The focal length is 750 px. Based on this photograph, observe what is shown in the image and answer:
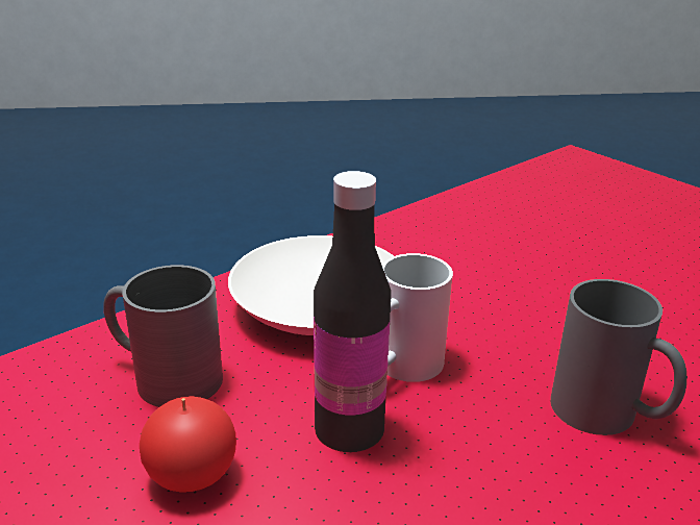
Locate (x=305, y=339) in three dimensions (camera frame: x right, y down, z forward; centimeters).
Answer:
(-4.5, 7.7, 75.9)

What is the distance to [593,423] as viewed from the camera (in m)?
0.636

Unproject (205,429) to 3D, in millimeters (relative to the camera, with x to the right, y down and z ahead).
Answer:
(-106, 123, 554)

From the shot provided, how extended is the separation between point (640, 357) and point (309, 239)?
40.3 centimetres

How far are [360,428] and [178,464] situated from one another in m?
0.147

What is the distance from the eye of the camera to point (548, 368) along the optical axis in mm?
722

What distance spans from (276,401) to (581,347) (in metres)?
0.270

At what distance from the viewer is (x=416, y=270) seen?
2.340 ft

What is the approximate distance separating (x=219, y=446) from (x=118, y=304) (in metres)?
1.687

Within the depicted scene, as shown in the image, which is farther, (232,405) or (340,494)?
(232,405)

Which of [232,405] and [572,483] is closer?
[572,483]

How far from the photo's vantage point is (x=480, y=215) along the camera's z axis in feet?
3.345

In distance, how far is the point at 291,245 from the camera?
34.06 inches

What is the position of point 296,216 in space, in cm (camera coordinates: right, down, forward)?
(-19.0, -16.5, 266.8)

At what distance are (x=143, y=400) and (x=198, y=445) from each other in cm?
14.7

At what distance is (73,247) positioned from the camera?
243.8 centimetres

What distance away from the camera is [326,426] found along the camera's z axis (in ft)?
2.017

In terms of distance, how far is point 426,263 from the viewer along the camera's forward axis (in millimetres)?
707

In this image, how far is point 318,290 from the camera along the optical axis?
1.857 feet

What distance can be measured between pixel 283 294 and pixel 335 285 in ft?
0.922
